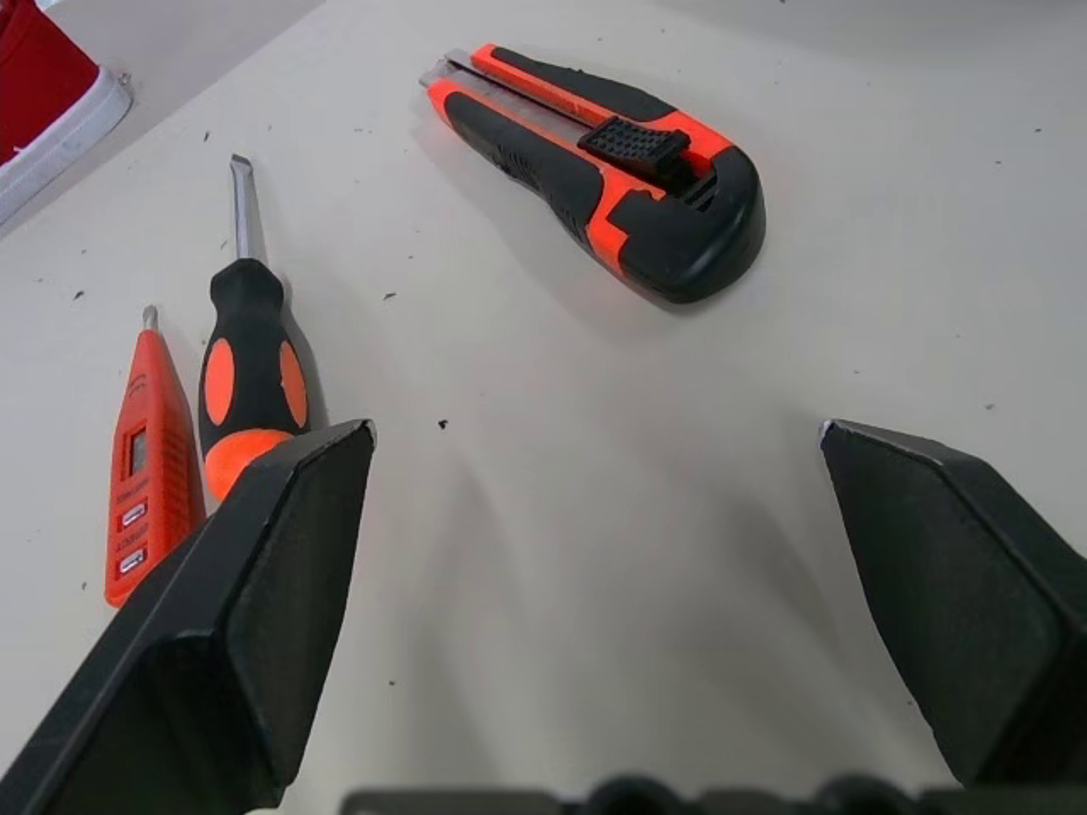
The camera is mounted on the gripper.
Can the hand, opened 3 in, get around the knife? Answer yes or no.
yes

